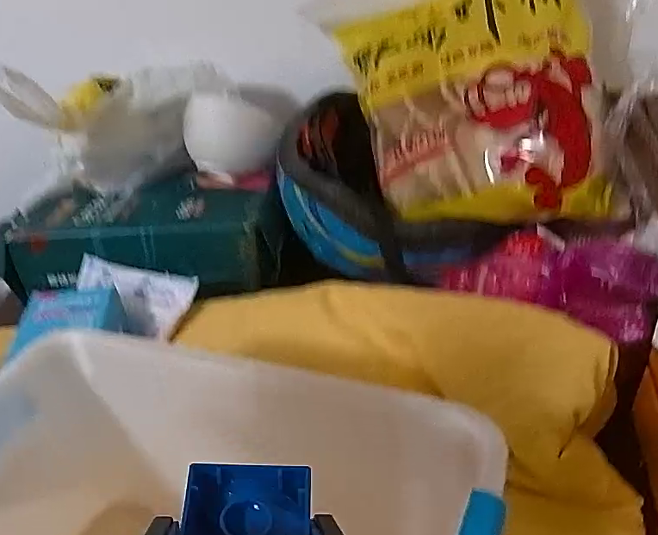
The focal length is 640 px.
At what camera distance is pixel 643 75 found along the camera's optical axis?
49.2cm

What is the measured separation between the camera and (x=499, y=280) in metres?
0.53

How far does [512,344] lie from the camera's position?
43.5 cm

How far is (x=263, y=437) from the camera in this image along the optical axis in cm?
34.2

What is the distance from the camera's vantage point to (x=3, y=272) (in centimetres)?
61.9

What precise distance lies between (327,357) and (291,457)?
0.17 meters

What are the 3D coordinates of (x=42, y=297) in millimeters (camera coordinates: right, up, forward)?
(-251, -21, 528)

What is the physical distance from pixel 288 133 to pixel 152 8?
0.726 ft

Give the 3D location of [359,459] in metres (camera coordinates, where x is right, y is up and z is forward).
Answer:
(0.017, -0.099, 0.324)

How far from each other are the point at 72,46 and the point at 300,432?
57.3 cm

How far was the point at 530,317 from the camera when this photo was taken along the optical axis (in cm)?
44.7

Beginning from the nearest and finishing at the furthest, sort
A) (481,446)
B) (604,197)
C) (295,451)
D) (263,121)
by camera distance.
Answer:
1. (481,446)
2. (295,451)
3. (604,197)
4. (263,121)

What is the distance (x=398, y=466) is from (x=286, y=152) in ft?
1.17

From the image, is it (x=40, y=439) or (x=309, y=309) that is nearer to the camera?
(x=40, y=439)

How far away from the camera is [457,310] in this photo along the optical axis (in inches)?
18.71

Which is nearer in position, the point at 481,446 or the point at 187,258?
the point at 481,446

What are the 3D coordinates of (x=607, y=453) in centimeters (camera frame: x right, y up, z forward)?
(22.0, -13.4, 45.0)

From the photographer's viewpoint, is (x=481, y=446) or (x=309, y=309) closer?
(x=481, y=446)

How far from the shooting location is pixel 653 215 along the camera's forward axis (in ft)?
1.58

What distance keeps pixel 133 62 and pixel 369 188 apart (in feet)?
1.04

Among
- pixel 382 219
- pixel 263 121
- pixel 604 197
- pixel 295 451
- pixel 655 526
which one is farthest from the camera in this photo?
pixel 263 121

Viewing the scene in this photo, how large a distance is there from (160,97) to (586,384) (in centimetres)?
45.5

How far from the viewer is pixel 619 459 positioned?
0.45m
